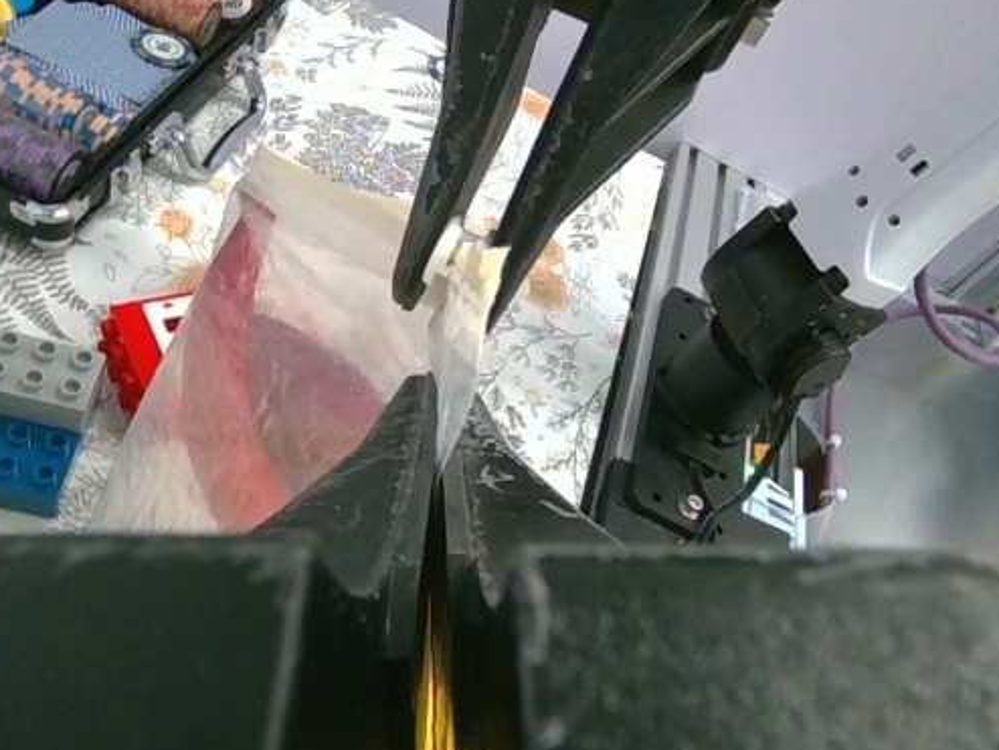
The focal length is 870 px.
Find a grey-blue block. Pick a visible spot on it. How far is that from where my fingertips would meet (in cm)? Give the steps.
Where the fingertips would meet: at (438, 398), depth ~ 14.9 cm
Grey-blue block: at (15, 375), depth ~ 36.8 cm
Forward = object depth - fingertip depth = 36.8 - 14.9 = 21.9 cm
Right of the fingertips ~ -18.3 cm
Down from the fingertips ~ 1.8 cm
Distance = sqrt(forward**2 + right**2 + down**2) = sqrt(21.9**2 + (-18.3)**2 + 1.8**2) = 28.6 cm
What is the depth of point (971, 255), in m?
0.763
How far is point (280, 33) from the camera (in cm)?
67.7
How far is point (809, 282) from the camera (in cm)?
45.0
